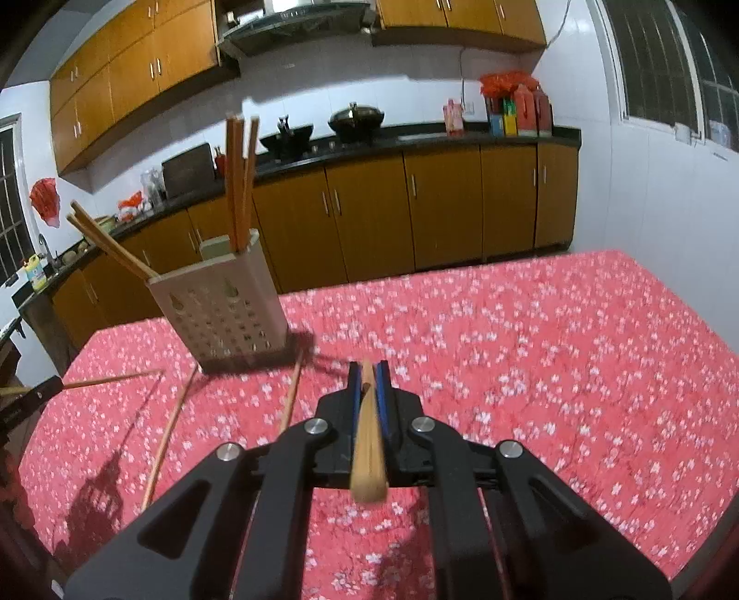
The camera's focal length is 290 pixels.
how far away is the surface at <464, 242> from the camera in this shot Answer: It's roughly 151cm from the lens.
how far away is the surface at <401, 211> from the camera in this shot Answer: It's roughly 138cm from the lens.
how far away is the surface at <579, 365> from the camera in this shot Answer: It's roughly 23cm from the lens.
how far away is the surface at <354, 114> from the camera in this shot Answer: It's roughly 127cm from the lens.
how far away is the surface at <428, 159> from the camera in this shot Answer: It's roughly 125cm from the lens.
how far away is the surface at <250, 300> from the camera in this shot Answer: It's roughly 26cm from the lens.
